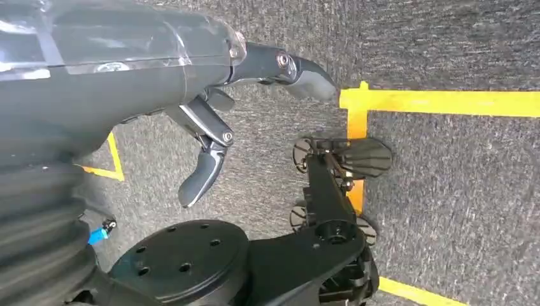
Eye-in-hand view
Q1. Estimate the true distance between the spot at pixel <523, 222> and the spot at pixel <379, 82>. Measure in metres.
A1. About 0.329 metres

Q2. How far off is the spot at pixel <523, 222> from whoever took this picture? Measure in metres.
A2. About 0.444 metres

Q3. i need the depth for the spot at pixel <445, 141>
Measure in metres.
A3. About 0.459 metres

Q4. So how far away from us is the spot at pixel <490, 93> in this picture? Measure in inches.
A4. About 16.3 inches

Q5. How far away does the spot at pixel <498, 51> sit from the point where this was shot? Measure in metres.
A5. About 0.396 metres

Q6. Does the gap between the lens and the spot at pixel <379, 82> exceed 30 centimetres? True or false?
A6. True

